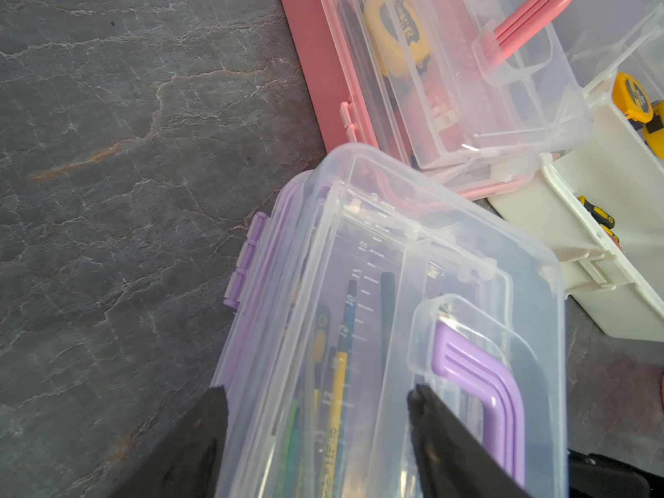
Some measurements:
Is the surface at (7,94) farther from the camera than the surface at (544,175)? No
Is the surface at (574,247) farther from the camera than the surface at (532,138)? Yes
Using depth, how far is the surface at (574,247) from the surface at (532,138) in mm? Close to 179 mm.
is the surface at (210,316) closer than 100 mm to the camera No
Taking 100 mm as the threshold, is the surface at (397,144) beyond it from the camera? Yes
